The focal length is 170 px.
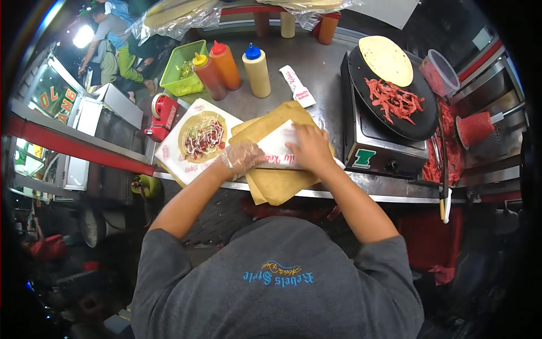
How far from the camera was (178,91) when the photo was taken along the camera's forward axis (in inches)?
21.52

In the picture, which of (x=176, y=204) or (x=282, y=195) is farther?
(x=282, y=195)

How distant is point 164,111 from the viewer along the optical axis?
486 mm

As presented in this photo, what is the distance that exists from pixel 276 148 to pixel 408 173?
16.96 inches

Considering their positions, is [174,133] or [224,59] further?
[174,133]

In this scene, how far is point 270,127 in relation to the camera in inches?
20.29

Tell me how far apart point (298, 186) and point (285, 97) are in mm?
290

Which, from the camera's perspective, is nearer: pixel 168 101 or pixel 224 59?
pixel 224 59

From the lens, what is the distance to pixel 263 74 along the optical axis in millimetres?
426

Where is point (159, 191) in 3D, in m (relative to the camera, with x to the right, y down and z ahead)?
(-1.126, 0.200, 1.516)

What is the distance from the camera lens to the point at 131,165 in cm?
49.8

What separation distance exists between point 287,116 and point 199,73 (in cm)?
29.1

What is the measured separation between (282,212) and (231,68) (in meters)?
0.736

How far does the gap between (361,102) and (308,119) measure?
0.165 m

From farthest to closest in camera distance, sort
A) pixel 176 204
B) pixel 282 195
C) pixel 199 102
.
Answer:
1. pixel 199 102
2. pixel 282 195
3. pixel 176 204

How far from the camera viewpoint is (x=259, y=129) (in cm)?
51.1

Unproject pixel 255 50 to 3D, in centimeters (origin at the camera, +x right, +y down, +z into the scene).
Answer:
(-3.4, -29.6, 34.6)

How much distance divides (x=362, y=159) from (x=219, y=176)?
14.71 inches

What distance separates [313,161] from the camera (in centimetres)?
37.4

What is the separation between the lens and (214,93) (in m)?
0.501

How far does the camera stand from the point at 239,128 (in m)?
0.508

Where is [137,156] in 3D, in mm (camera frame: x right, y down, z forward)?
(-475, -54, 493)

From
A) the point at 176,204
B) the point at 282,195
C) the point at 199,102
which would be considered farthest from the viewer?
the point at 199,102
